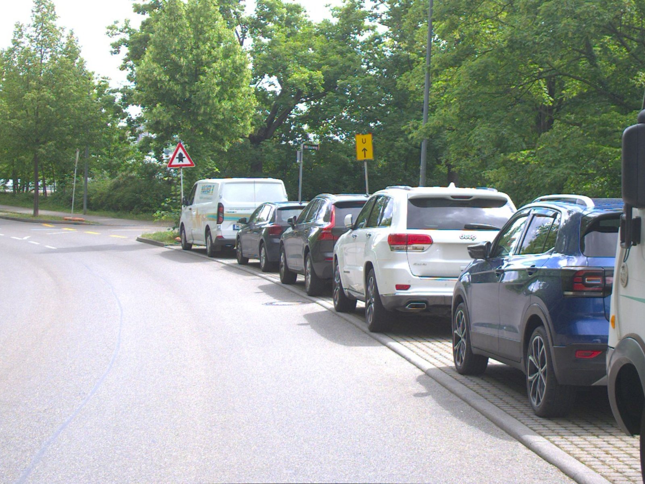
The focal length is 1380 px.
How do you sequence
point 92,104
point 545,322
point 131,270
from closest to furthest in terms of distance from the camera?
point 545,322
point 131,270
point 92,104

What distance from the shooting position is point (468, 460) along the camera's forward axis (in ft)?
28.3

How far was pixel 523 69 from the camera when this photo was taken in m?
28.4

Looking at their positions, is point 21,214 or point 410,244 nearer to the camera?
point 410,244

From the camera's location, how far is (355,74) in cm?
5869

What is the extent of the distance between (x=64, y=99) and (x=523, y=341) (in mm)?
48736

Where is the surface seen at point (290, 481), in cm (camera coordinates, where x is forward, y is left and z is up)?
(797, 19, -137)

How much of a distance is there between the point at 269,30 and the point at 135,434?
2004 inches

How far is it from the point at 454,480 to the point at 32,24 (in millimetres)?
54007

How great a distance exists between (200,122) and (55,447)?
33.2 meters

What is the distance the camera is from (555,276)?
984cm

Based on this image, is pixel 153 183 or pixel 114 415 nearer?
pixel 114 415

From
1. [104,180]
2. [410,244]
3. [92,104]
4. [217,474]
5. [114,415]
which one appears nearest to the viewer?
[217,474]

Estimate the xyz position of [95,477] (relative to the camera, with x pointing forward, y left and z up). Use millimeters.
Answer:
(8102, 1331, -1375)

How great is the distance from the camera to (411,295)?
50.9 ft

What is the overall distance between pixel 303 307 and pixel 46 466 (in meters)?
12.6

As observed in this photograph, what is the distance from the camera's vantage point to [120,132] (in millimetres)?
60094

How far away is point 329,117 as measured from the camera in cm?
6058

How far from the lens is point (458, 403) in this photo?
11109 millimetres

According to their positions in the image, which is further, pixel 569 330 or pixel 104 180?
pixel 104 180

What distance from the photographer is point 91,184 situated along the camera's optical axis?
216 feet

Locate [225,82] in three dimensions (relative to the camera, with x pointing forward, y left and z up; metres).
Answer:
(40.35, 2.82, 4.63)

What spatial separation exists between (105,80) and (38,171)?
25.5ft
